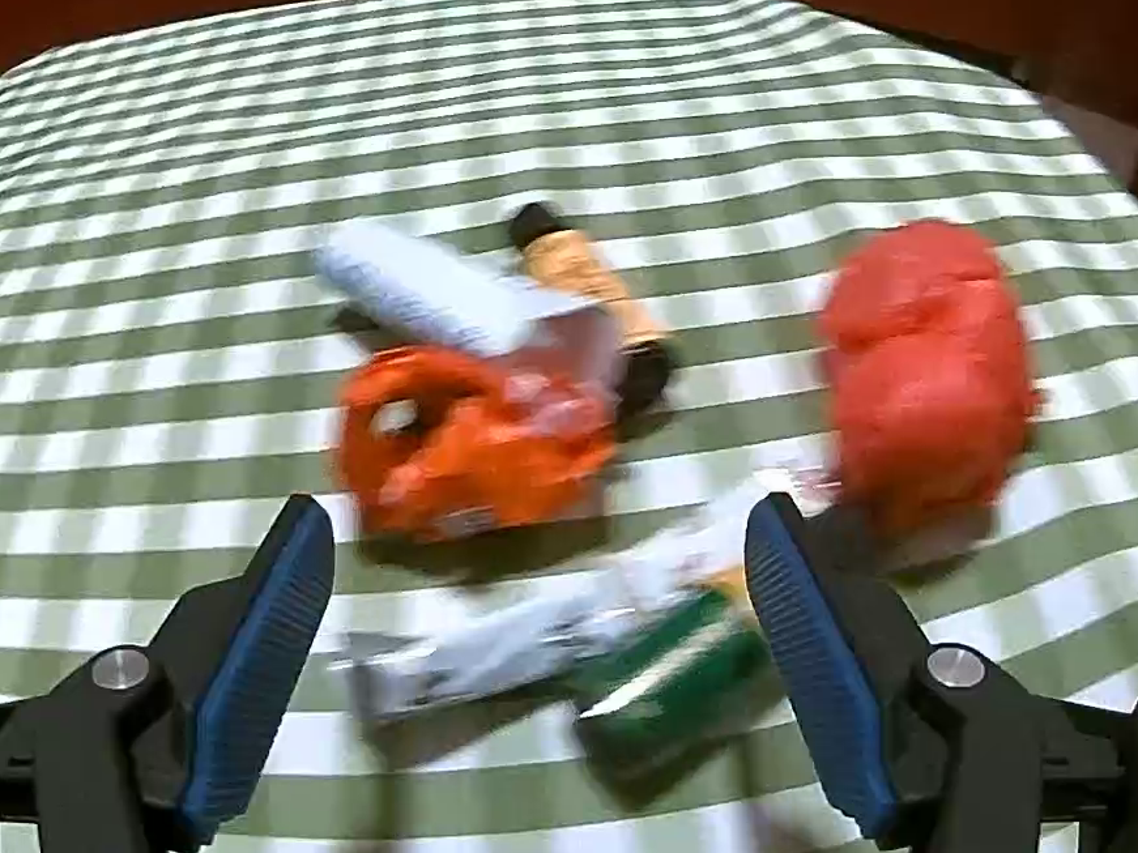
**Estimate the actual length of the orange bag at (493, 447). Use cm. Roughly is fine.**
6 cm.

**What gripper opening do I need for the orange bag at (493, 447)? Use cm. Roughly is fine.**
I'd put it at 4 cm.

